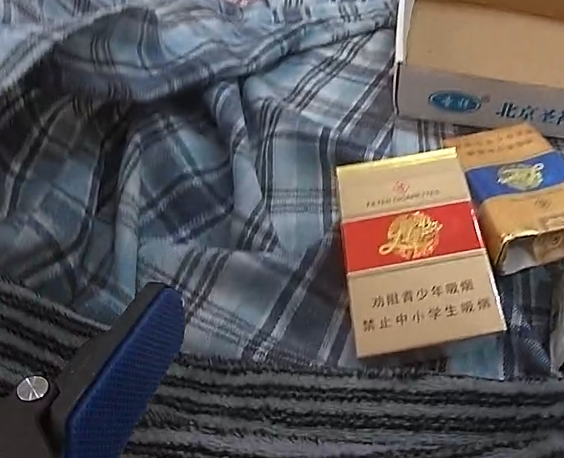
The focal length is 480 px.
> Estimate depth: the surface at [383, 11]. (Unit: inches)
Roughly 14.2 inches
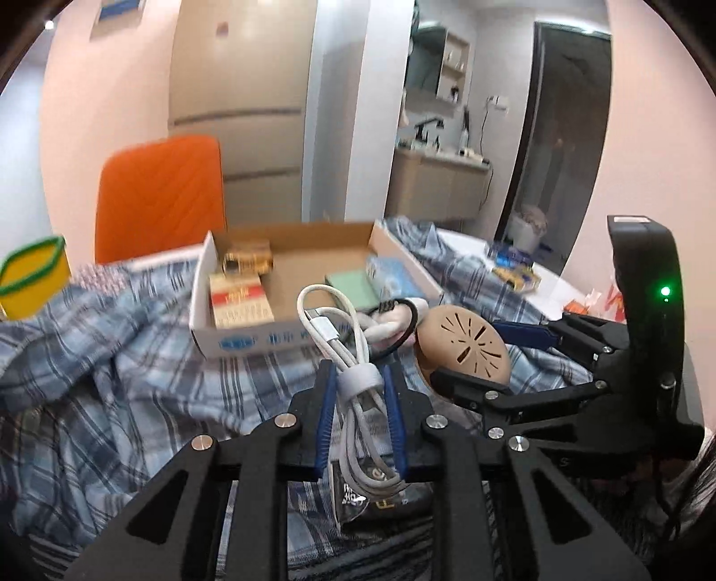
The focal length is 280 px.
> Estimate depth: the surface at [200, 214]. (Unit: inches)
Roughly 19.5 inches
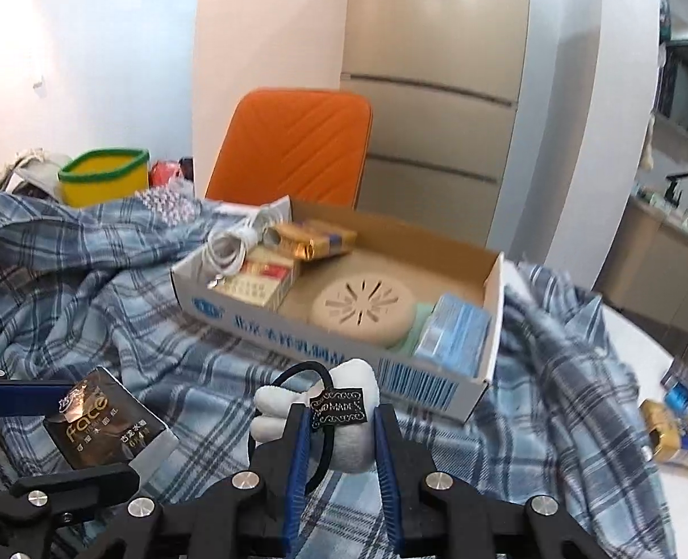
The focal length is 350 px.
> Estimate depth: the surface at [99, 201]. (Unit: inches)
Roughly 14.6 inches
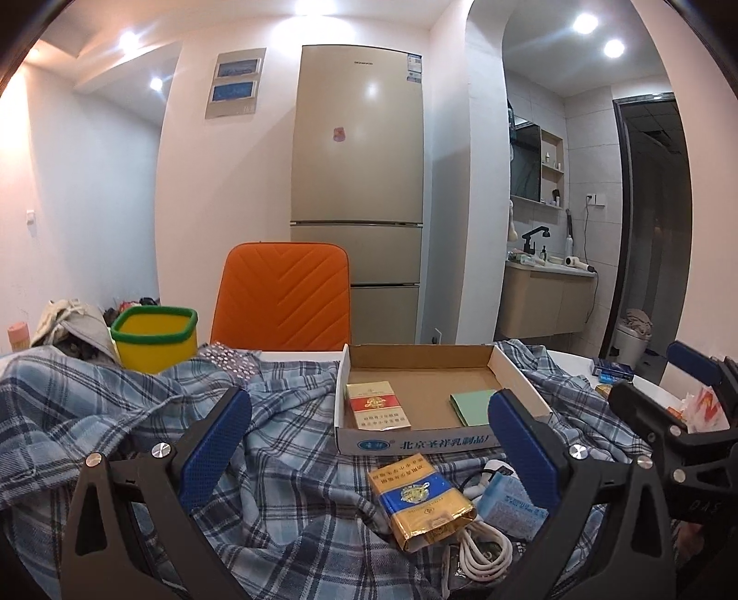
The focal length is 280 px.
> Estimate depth: the surface at [504, 105]. (Unit: inches)
Roughly 40.6 inches
